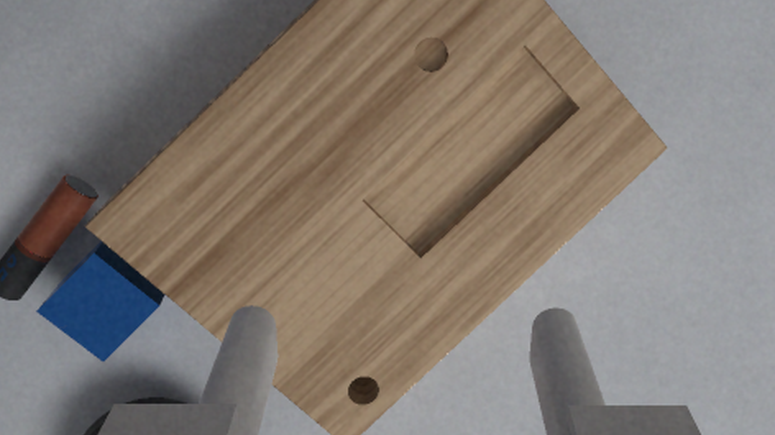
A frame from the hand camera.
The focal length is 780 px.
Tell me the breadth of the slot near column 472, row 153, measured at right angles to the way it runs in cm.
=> roughly 3.1 cm
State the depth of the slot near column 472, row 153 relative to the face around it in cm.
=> roughly 0.6 cm
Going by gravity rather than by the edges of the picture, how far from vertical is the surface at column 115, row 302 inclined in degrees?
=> roughly 90 degrees
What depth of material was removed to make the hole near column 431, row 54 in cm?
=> roughly 0.4 cm
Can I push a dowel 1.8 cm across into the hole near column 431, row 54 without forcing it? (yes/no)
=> no
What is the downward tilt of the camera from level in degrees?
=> roughly 73 degrees
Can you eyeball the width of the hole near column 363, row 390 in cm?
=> roughly 1.2 cm
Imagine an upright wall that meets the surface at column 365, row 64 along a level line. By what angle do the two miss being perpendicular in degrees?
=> roughly 0 degrees
